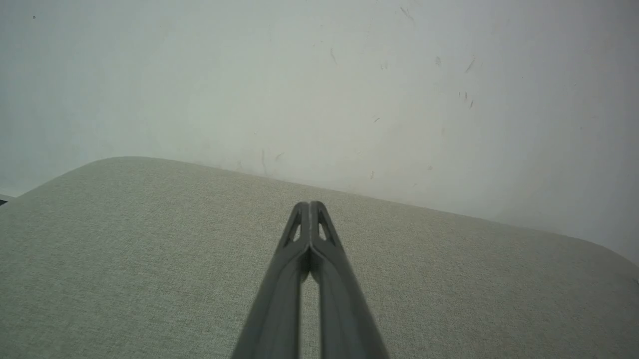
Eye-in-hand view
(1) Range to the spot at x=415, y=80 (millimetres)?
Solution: 480mm
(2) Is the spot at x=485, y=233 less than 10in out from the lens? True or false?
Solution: false
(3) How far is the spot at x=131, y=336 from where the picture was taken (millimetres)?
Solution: 178mm
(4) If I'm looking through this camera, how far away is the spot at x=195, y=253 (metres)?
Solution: 0.252m
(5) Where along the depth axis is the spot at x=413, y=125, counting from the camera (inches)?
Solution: 20.3in
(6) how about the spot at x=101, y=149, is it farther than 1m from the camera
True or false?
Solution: false
